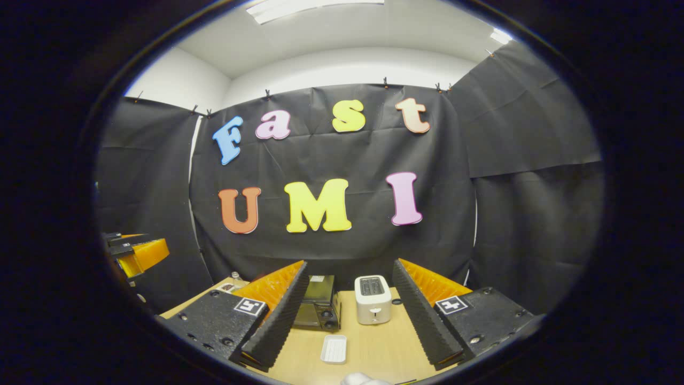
real distance the white toaster at <371, 305> to the oven at <319, 307>: 165 mm.
farther item, pixel <315, 229> vs the white toaster at <371, 305>: Pixel <315, 229>.
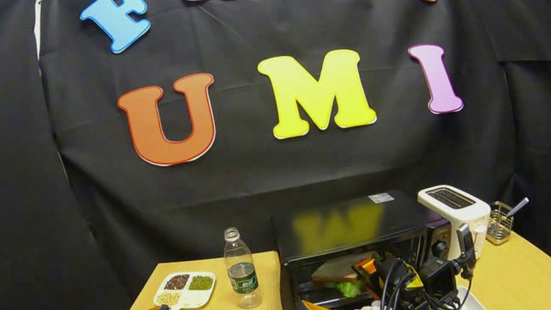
real distance the toaster at <454, 208> to the oven at <353, 239>: 295 mm.
farther item, pixel <98, 304> vs the oven at <353, 239>: Pixel <98, 304>.
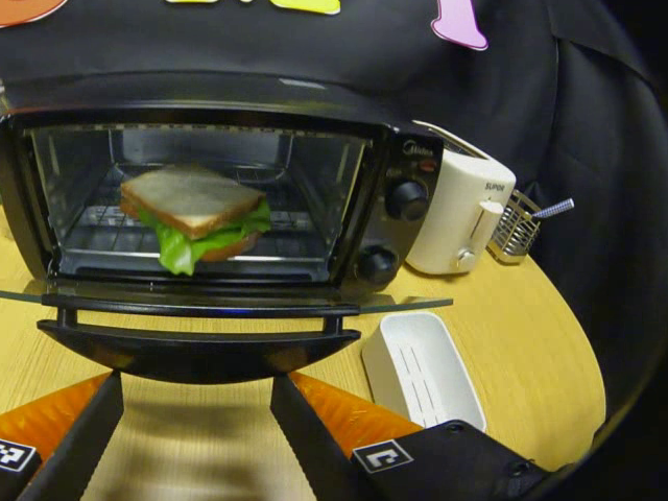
real distance pixel <232, 111> to pixel <41, 317>: 252 mm.
farther item, the door handle at <198, 350> vs the white tray at <422, 371>: The white tray.
